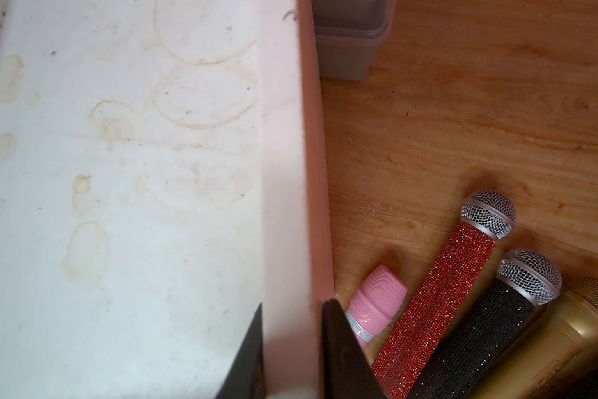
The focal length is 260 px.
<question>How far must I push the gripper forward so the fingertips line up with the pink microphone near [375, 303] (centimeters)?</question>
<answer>Approximately 13.2 cm.</answer>
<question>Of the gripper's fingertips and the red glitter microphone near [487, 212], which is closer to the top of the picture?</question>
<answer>The red glitter microphone near [487, 212] is nearer the top of the picture than the gripper's fingertips.</answer>
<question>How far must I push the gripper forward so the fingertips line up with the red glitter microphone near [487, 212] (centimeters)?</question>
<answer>Approximately 16.7 cm.</answer>
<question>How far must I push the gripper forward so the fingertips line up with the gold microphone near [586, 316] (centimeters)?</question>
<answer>Approximately 10.7 cm.</answer>
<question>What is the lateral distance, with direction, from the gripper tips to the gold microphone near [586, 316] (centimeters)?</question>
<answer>For the gold microphone near [586, 316]: 27.9 cm right.</answer>
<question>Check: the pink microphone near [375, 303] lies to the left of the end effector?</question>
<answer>No.</answer>
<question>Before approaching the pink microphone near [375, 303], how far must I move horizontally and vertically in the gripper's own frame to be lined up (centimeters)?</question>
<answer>Shift 8.2 cm right and 16.5 cm down.</answer>
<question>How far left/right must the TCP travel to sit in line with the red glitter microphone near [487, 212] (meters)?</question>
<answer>It's 0.198 m right.</answer>
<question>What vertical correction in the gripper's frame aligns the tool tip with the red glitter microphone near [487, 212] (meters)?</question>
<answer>Go 0.077 m down.</answer>
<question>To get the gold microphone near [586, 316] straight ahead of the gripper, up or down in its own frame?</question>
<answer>Move the gripper down.</answer>
